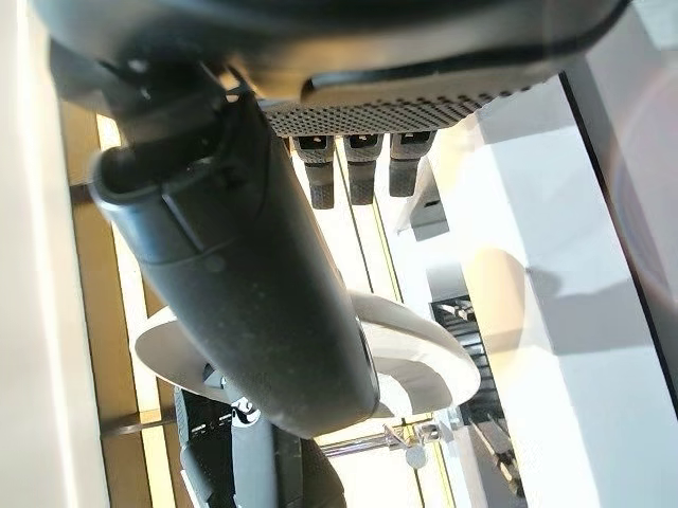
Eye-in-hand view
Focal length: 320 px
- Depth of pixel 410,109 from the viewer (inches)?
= 2.7
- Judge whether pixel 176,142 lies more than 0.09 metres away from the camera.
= No.
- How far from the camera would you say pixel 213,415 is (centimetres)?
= 23.4
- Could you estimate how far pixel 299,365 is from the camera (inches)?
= 3.0
